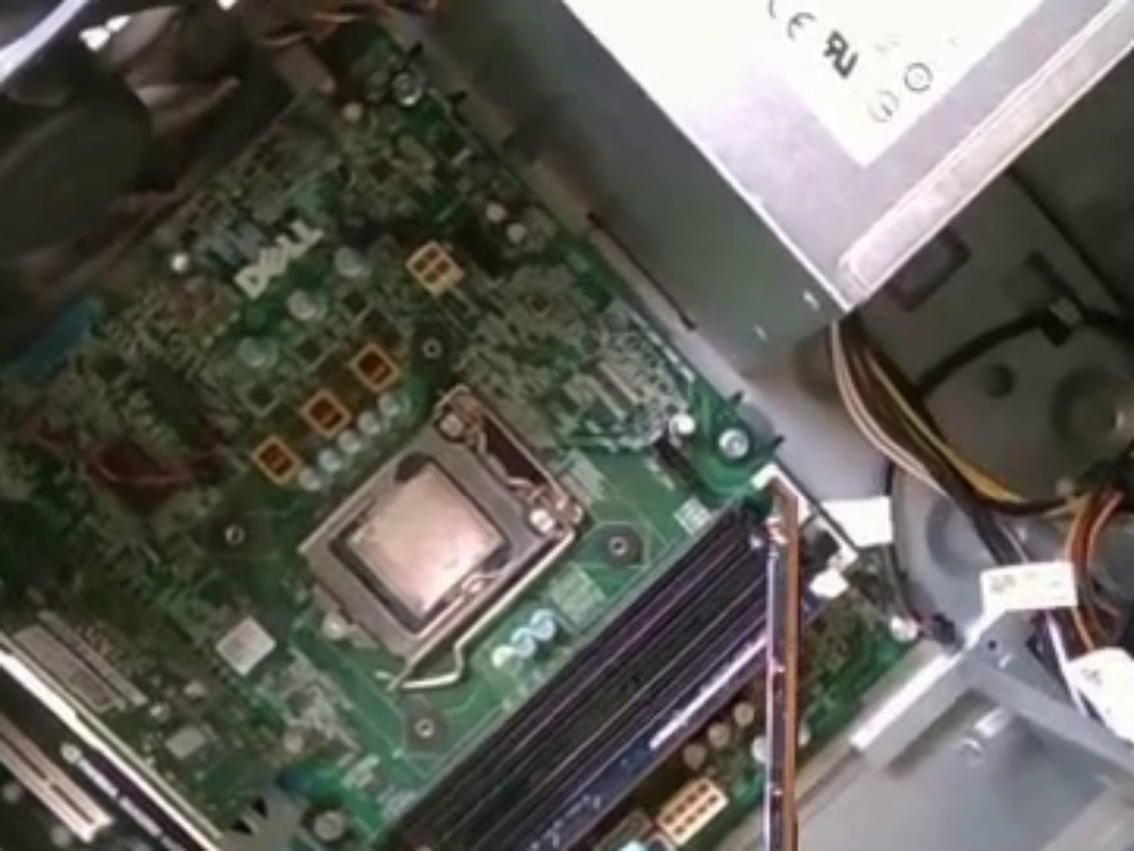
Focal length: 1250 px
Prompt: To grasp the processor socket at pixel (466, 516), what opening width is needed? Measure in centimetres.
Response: 6.7 cm

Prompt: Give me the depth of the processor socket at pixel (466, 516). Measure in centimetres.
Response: 34.3 cm

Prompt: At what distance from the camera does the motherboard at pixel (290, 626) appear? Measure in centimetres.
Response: 34.5 cm

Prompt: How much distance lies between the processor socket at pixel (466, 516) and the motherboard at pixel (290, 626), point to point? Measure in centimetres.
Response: 5.8 cm

